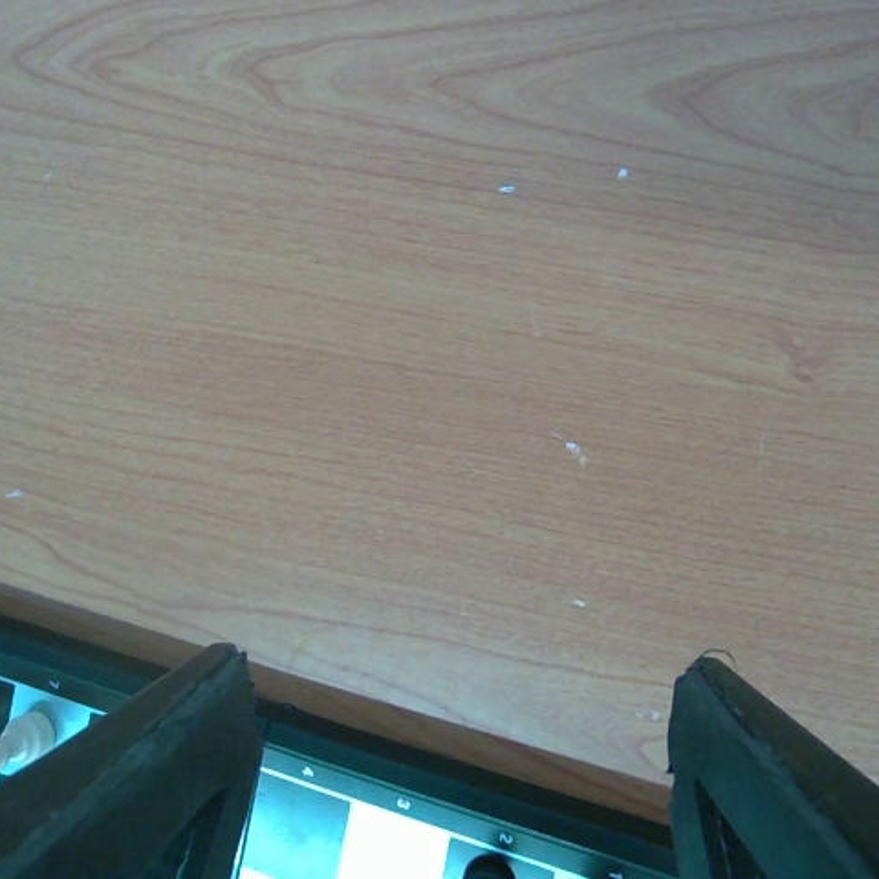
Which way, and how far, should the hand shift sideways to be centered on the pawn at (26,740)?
left: 14.6 cm
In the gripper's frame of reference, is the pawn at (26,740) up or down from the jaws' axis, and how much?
down: 11.9 cm
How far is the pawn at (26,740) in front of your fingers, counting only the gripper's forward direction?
roughly 9.4 cm
